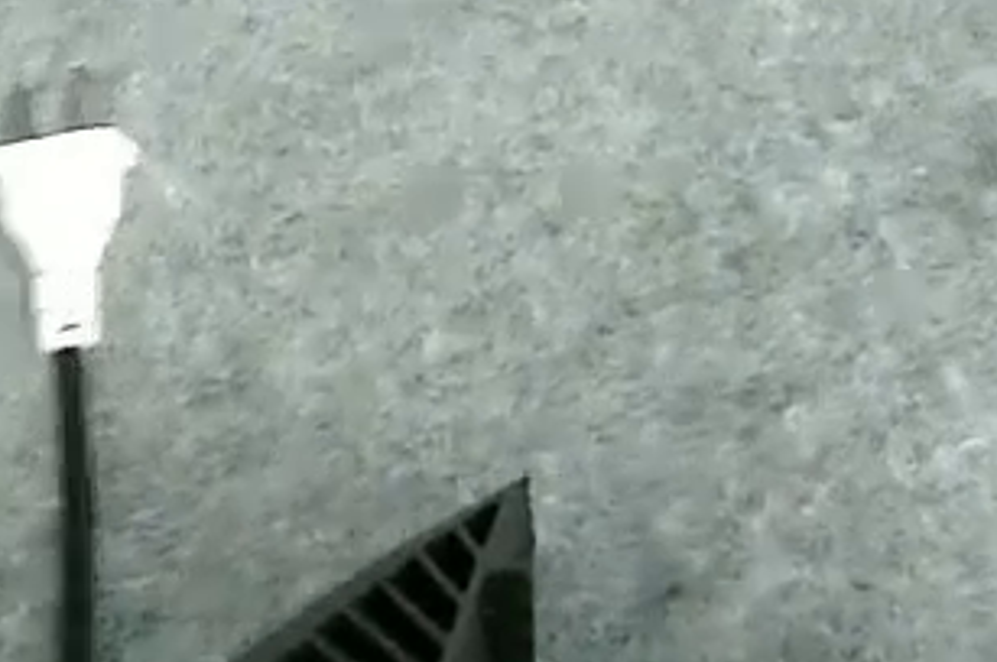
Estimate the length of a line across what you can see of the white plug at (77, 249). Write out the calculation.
Physical span ≈ 3.9 cm
Edge pixels: (54, 133), (96, 343)
Span in pixels = √((96 − 54)² + (343 − 133)²) = 214 px
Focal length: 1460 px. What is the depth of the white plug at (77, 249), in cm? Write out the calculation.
Depth = focal length × physical span / span in pixels = 1460 × 3.9 / 214 = 26.6 cm
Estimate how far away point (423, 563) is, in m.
0.121
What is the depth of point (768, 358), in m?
0.240
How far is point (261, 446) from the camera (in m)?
0.250
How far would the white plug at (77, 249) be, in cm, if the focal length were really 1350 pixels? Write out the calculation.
Depth = focal length × physical span / span in pixels = 1350 × 3.9 / 214 = 24.6 cm
